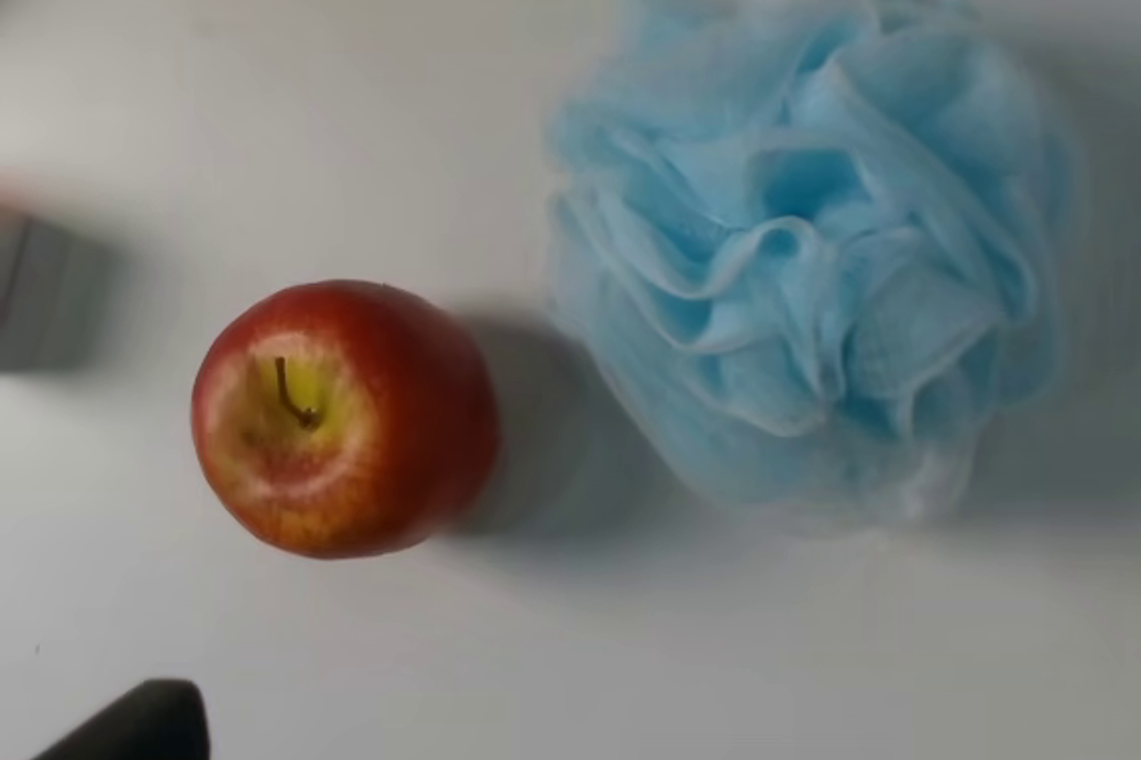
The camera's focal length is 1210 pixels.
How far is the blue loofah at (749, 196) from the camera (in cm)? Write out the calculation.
Physical size ≈ 13.6 cm
Endpoints: (587, 89), (1040, 388)
Size in pixels = sqrt((1040 - 587)^2 + (388 - 89)^2) = 543 px
Depth = focal length * physical size / size in pixels = 1210 * 13.6 / 543 = 30.3 cm
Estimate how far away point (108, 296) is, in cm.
40.6
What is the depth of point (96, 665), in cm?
40.6
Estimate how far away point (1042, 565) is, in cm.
36.5
